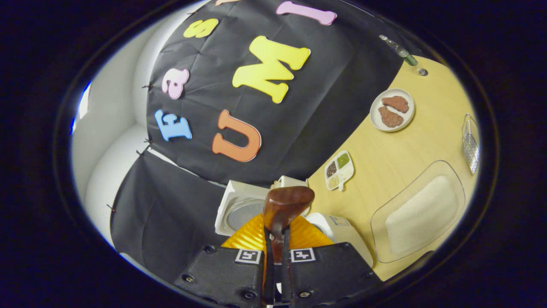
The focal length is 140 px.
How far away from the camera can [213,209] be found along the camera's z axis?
90.3 cm

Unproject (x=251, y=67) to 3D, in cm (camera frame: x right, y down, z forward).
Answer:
(-11.3, -50.8, 54.4)

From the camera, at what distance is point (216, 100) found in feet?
2.193

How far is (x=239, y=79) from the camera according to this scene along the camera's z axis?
0.593 meters

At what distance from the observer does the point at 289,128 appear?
694 mm

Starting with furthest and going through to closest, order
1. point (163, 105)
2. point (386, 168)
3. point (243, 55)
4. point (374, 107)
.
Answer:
point (163, 105) > point (243, 55) > point (374, 107) > point (386, 168)

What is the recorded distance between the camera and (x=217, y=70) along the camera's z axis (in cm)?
56.7

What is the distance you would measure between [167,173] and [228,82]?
887 millimetres

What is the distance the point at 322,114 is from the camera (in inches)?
24.07

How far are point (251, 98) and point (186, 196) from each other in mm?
942

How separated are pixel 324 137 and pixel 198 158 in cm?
80.2

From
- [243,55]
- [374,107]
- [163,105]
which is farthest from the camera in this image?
[163,105]

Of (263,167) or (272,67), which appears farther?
(263,167)

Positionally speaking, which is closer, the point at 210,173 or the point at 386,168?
the point at 386,168

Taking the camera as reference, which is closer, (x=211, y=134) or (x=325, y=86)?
(x=325, y=86)

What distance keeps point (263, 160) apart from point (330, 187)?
42.7 centimetres

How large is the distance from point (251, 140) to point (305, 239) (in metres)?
0.724

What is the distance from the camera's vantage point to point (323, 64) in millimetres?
461

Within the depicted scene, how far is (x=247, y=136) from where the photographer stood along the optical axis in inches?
29.85

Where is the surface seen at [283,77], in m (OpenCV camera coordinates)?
(0.041, -0.430, 0.553)

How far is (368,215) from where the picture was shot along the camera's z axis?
307 millimetres

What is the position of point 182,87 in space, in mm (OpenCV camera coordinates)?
(-600, -511, 630)

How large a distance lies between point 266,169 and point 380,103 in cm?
74.1
